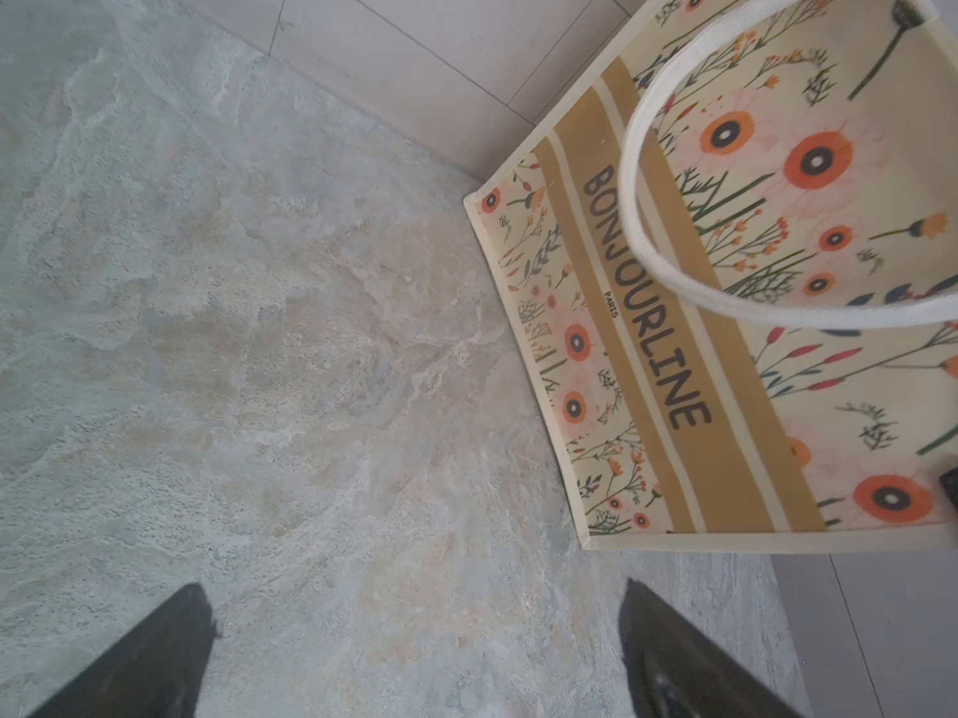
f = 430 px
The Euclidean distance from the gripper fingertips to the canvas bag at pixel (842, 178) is thirty-two centimetres.
